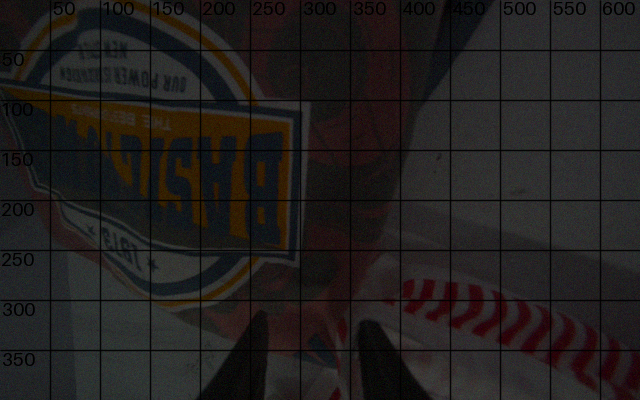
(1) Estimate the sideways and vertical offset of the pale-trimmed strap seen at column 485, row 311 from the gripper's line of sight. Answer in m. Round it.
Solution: right: 0.07 metres / up: 0.00 metres
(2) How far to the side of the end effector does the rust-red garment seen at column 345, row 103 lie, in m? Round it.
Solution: right: 0.01 metres
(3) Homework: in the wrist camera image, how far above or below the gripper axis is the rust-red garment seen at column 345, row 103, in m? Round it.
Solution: up: 0.08 metres
